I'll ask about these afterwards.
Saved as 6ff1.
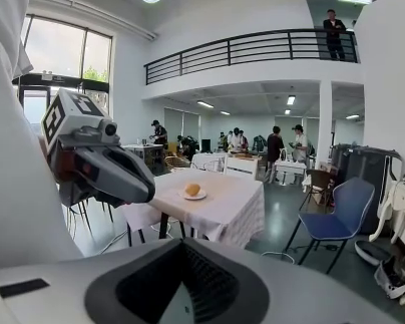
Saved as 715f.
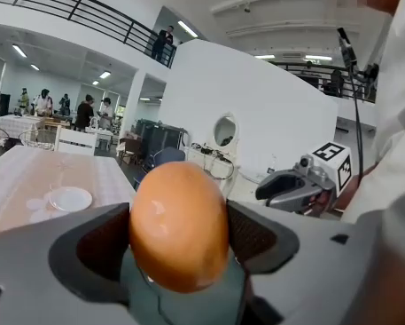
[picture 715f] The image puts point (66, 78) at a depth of 10.8ft.
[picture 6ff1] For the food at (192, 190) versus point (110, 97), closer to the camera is the food at (192, 190).
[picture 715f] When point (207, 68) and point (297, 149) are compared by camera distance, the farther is point (207, 68).
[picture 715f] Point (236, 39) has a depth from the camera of 17.0ft.
